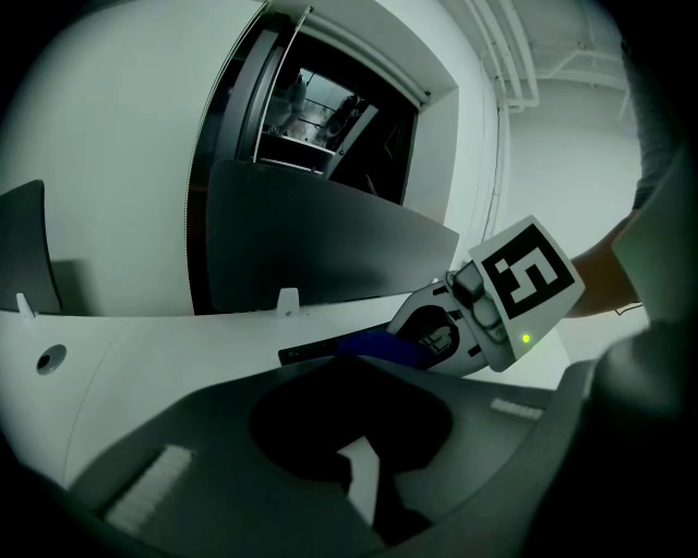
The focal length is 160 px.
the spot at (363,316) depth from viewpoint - 354 millimetres
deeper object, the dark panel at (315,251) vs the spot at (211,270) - the dark panel at (315,251)
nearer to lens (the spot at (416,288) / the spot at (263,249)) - the spot at (263,249)
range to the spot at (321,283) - 325 millimetres
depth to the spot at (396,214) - 362 millimetres
